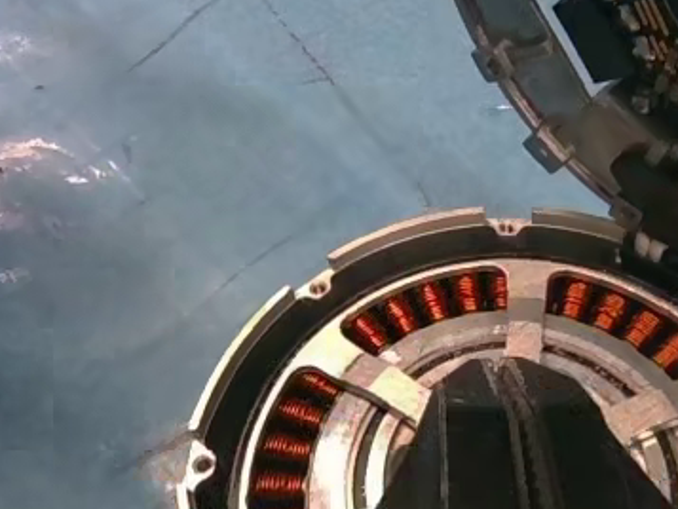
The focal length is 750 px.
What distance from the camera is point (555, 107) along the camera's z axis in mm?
121

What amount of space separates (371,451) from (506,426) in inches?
1.62

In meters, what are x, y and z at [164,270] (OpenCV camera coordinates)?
(-0.040, 0.004, 0.179)

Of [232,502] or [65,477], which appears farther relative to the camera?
[65,477]

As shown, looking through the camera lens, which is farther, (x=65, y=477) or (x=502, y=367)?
(x=65, y=477)

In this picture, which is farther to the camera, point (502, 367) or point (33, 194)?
point (33, 194)

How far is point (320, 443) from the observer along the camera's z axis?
11.7 centimetres

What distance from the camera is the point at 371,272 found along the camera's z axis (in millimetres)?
131

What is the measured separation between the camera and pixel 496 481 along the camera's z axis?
70 millimetres

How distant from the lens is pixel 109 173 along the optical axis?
0.20m

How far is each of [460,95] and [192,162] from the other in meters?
0.07

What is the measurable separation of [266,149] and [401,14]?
0.217 ft

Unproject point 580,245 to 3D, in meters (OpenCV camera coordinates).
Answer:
(0.041, -0.001, 0.126)

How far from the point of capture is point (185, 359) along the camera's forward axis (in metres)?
0.16

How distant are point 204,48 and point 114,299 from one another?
0.287ft

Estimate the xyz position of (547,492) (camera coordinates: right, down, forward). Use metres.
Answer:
(0.019, 0.022, 0.067)

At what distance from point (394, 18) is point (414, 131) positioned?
48mm

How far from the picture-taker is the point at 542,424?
77 mm

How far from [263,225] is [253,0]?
0.290ft

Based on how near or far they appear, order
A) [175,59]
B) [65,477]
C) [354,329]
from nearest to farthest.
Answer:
1. [354,329]
2. [65,477]
3. [175,59]

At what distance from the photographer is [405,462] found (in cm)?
8.1

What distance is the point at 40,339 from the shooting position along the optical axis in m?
0.17

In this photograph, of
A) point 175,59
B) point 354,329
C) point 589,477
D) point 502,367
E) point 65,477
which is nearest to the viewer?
point 589,477
